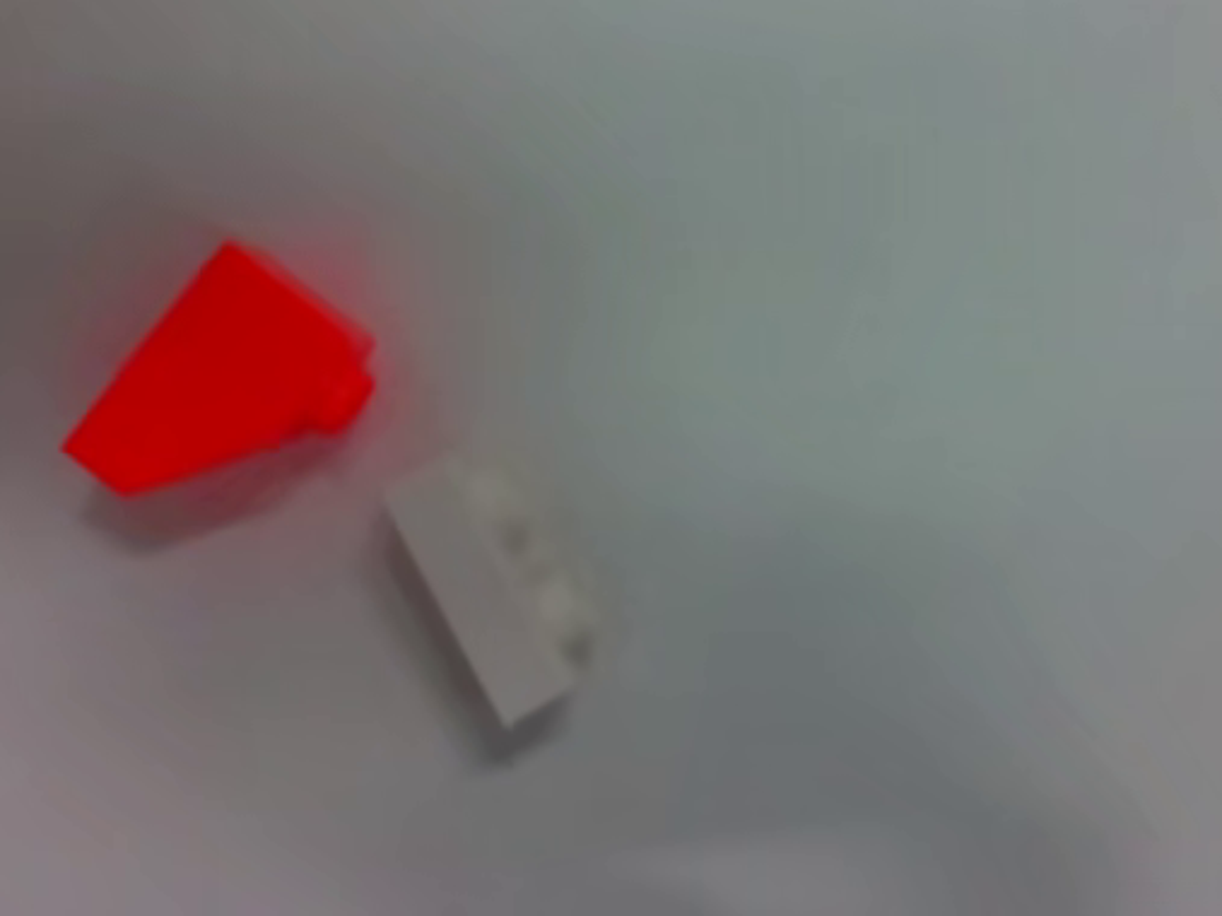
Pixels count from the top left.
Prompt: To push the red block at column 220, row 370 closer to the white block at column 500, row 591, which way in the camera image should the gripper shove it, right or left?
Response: right

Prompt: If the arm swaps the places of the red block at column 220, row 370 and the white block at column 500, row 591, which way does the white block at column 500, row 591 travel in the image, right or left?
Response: left

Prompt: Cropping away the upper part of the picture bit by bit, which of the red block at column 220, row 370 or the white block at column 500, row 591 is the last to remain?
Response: the white block

